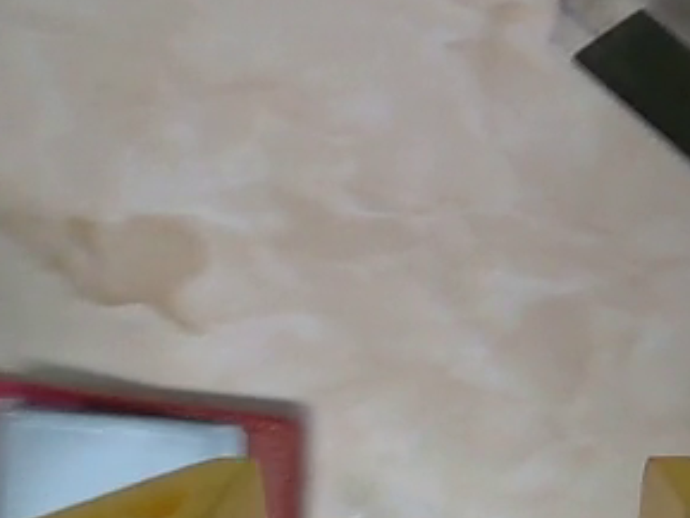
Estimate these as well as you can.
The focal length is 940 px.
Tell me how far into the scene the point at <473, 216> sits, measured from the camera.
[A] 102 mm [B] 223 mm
[B]
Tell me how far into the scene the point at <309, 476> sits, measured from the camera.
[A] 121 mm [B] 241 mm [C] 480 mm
[B]
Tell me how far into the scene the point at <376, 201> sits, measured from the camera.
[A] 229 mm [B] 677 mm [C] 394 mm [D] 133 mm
[A]
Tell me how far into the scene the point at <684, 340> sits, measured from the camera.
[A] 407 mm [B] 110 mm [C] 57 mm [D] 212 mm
[D]
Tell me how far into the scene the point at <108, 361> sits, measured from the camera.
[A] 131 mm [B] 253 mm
[B]
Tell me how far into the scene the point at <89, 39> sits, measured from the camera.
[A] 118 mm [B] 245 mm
[B]
